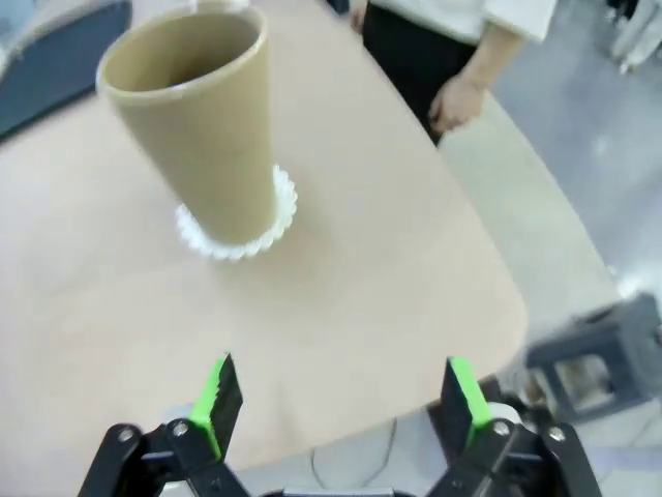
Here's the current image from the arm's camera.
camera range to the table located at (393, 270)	27.3 cm
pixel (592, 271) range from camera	123.1 cm
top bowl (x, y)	no top bowl in this image
